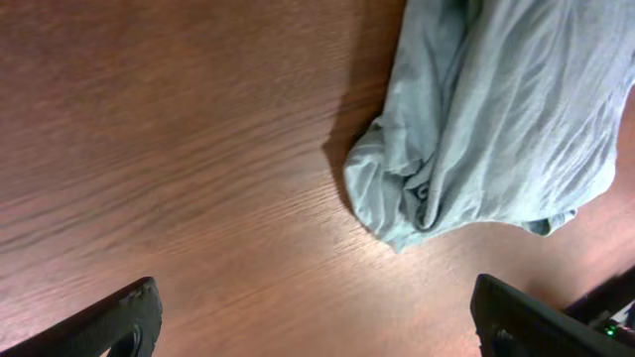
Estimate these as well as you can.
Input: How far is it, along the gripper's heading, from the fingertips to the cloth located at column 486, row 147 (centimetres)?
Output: 10.3
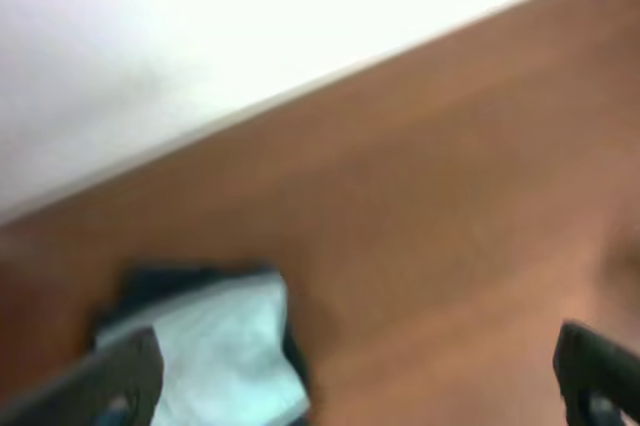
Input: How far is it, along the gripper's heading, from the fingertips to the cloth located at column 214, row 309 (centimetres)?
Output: 28.4
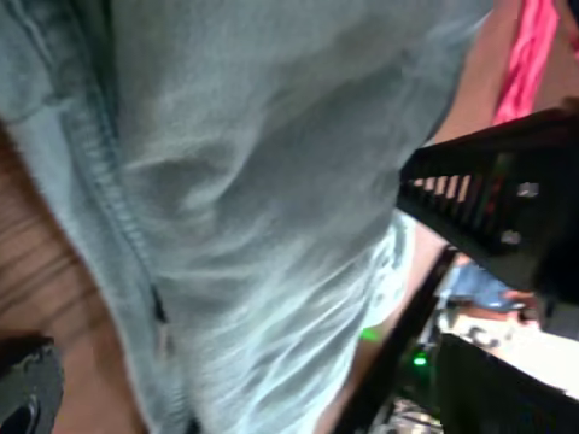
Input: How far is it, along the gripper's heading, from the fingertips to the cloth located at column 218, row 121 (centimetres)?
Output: 1.8
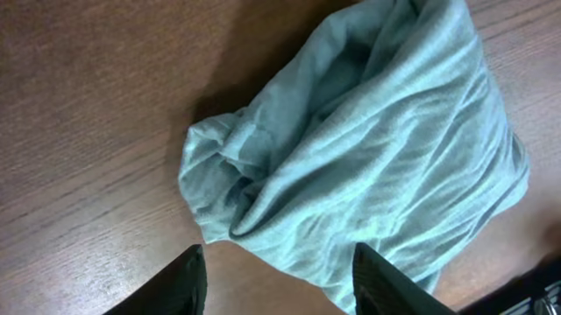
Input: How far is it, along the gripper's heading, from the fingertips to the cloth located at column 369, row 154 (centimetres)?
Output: 6.4
